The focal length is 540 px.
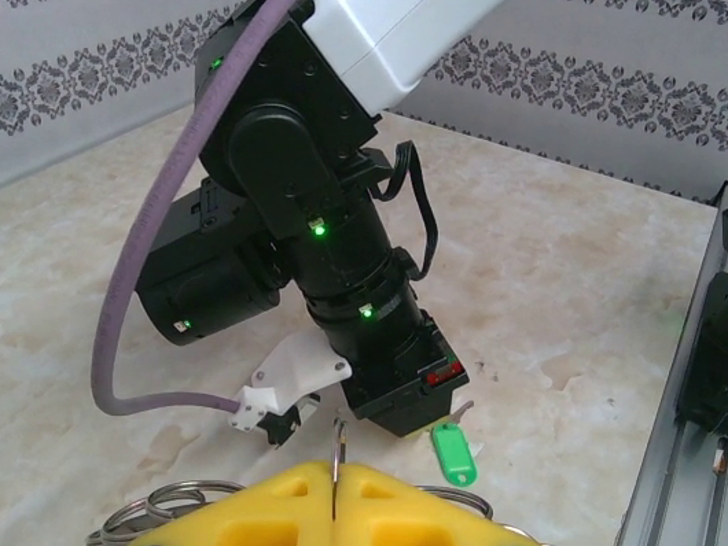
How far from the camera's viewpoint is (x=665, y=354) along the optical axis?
461 mm

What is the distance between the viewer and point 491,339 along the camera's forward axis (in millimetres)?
463

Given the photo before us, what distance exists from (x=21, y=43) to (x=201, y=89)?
0.57m

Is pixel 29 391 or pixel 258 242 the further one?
pixel 29 391

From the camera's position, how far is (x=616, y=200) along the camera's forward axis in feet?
2.13

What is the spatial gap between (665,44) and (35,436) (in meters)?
0.75

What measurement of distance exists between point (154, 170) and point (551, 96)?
1.748 feet

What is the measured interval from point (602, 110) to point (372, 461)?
581mm

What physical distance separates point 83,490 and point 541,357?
1.171 ft

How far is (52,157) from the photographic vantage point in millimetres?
687

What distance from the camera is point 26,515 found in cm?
32.1

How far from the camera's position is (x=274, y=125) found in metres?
0.20

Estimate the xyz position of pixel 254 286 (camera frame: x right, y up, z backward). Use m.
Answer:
(-0.053, -0.006, -0.261)

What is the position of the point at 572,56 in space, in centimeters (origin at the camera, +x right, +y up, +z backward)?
(26.5, 27.6, -71.4)

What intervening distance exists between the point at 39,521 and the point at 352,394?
0.709 ft

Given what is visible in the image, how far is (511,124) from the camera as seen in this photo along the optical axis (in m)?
0.80

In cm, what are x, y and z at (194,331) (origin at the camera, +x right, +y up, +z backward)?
(-8.8, -3.0, -27.4)

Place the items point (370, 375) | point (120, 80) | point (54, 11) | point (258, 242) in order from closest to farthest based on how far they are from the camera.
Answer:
point (258, 242), point (370, 375), point (54, 11), point (120, 80)

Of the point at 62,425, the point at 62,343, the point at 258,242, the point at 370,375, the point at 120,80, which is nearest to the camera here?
the point at 258,242

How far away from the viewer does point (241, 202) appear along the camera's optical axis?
0.25 m

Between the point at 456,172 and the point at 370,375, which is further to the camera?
the point at 456,172

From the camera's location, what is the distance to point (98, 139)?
0.73 m

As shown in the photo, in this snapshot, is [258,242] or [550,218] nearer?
[258,242]
